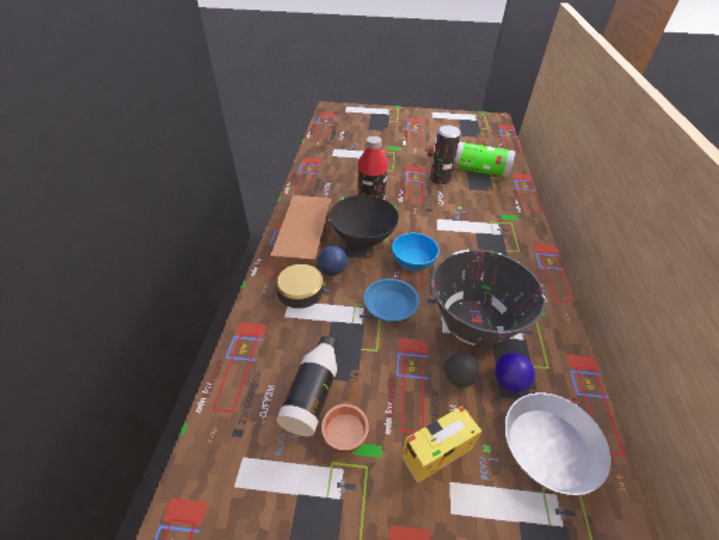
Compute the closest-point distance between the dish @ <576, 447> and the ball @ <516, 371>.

11 millimetres

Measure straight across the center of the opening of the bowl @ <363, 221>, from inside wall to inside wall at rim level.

136 millimetres

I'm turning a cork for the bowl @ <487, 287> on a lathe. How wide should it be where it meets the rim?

170 millimetres

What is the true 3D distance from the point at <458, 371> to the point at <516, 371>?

82 millimetres

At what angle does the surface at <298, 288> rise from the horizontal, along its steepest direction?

2 deg

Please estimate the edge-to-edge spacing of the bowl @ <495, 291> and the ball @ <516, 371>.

21 millimetres

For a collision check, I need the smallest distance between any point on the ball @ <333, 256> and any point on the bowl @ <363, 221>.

23 millimetres

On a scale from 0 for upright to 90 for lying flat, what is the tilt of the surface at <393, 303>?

90 deg

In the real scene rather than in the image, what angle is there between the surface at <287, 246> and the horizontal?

0 deg

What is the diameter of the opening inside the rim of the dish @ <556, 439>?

130 millimetres

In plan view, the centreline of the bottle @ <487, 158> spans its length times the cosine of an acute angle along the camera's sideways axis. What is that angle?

17 deg

